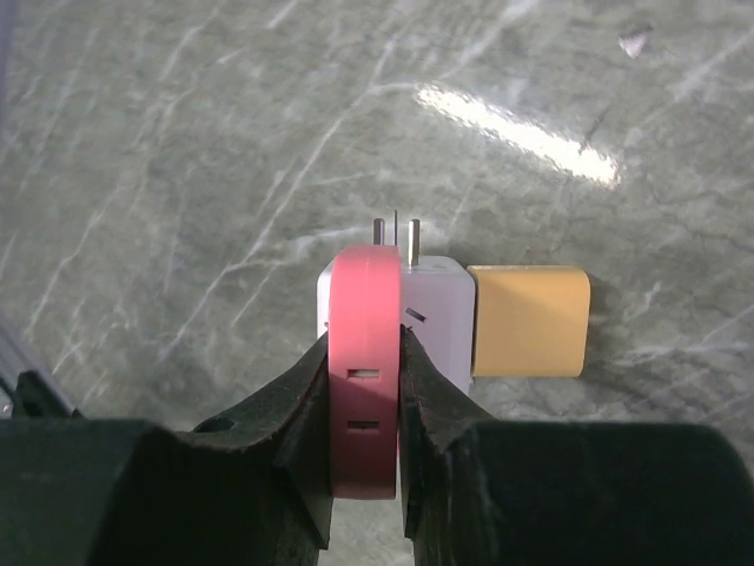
the yellow block at x=533, y=309 span across (m) ... 0.042
the yellow block at x=533, y=309 / the white cube socket adapter at x=438, y=291 distance (m) ... 0.038
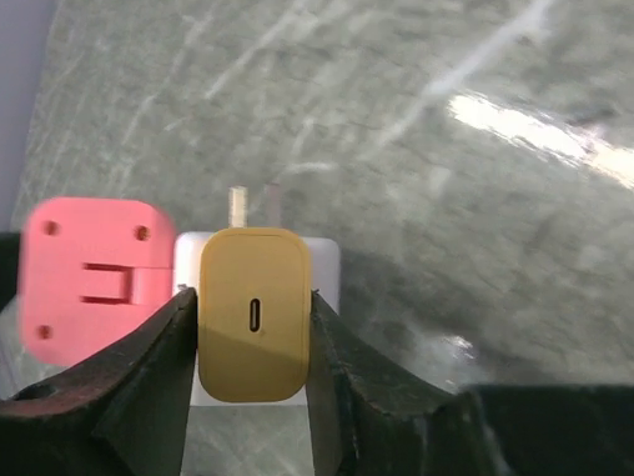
the yellow plug at x=253, y=317 span across (m) ... 0.028
the white cube socket adapter at x=326, y=255 / the pink block at x=96, y=256 distance (m) ... 0.090
